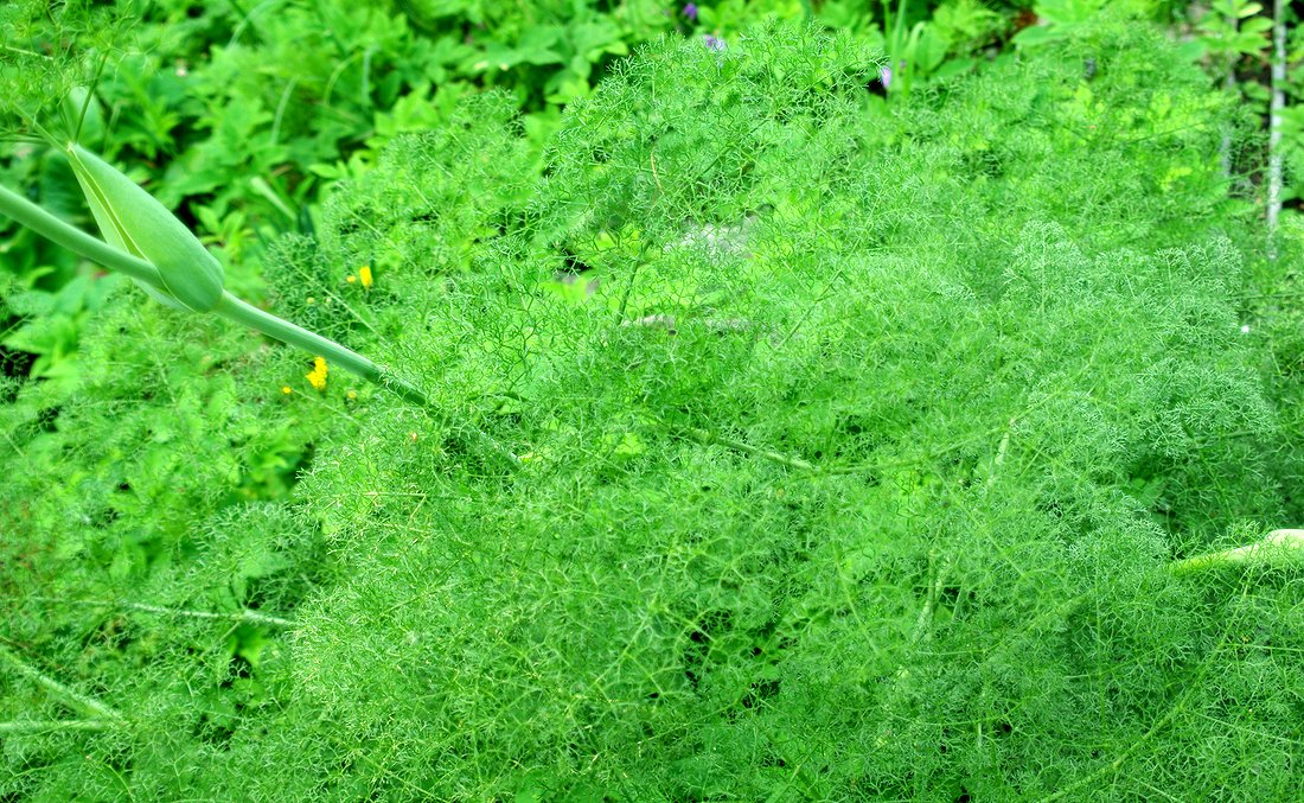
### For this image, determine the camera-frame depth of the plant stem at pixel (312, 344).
about 68.3 cm

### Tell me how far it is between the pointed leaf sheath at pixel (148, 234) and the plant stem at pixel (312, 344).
about 7.7 cm

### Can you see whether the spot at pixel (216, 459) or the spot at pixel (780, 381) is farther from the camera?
the spot at pixel (216, 459)

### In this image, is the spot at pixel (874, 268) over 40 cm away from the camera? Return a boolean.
true

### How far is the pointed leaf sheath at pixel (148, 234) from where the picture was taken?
about 64.5 cm

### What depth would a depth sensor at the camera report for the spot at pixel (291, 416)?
about 84.9 cm

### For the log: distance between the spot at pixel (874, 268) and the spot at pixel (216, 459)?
about 34.0 cm

